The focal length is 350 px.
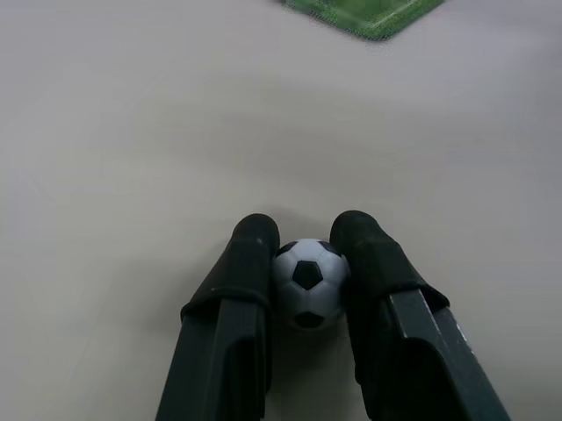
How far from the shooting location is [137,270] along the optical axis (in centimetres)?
10.1

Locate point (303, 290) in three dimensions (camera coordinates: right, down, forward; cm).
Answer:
(0.5, 1.7, 7.5)

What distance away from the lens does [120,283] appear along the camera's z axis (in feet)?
0.324

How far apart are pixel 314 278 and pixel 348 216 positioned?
24mm

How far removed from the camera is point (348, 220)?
90 mm

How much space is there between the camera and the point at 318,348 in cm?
8.6

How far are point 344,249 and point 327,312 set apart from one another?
1.6 cm

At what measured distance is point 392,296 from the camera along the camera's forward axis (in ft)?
0.205

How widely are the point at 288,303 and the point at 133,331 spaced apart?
0.145 feet

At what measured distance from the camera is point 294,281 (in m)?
0.076

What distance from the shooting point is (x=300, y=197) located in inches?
4.81

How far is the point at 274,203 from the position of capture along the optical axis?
0.120 meters

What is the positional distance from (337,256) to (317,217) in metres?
0.038

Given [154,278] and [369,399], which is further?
[154,278]

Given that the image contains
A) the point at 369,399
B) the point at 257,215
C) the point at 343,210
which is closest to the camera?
the point at 369,399

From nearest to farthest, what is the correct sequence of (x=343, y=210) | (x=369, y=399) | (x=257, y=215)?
(x=369, y=399)
(x=257, y=215)
(x=343, y=210)

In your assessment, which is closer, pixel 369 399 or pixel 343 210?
pixel 369 399

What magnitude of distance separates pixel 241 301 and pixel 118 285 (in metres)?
0.054

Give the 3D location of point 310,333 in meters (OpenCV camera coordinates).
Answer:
(0.008, 0.031, 0.089)

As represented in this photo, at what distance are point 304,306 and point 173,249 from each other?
0.164ft

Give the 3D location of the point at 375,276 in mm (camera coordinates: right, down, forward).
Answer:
(18, 13, 67)

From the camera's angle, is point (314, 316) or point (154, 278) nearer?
point (314, 316)

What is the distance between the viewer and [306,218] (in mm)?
116
